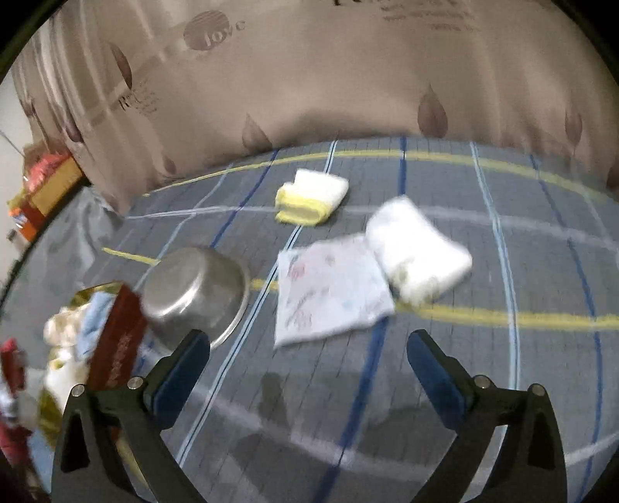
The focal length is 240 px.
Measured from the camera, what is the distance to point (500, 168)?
8.53 inches

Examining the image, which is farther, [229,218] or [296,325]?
[229,218]

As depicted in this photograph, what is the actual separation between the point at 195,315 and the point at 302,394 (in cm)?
10.1

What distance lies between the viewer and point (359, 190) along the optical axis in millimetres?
264

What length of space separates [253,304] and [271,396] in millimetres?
82

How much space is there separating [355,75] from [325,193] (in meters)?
0.19

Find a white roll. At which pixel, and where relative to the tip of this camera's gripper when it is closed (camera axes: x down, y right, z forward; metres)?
[418,252], offset (-0.044, 0.076, 0.025)

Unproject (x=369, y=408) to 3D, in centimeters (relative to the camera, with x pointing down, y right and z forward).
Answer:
(8.8, 3.7, 12.2)

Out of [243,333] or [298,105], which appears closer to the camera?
[243,333]

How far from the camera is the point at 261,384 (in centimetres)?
15.0

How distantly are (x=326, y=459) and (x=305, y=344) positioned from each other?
8.2 centimetres

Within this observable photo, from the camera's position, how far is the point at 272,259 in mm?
230

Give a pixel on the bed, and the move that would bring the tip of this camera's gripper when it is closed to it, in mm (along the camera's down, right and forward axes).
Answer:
[451, 329], offset (9, 97, 9)

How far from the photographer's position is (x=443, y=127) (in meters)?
0.26

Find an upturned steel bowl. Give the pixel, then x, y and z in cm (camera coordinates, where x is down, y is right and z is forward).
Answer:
[194,290], at (2.3, -9.2, 17.6)

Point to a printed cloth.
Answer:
[329,290]

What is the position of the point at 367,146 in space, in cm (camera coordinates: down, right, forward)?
(-16.5, 8.5, 30.5)

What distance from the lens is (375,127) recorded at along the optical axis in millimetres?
300

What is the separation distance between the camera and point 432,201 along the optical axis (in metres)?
0.22

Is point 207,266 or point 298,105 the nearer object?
point 207,266

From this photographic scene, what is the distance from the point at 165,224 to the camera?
1.197ft
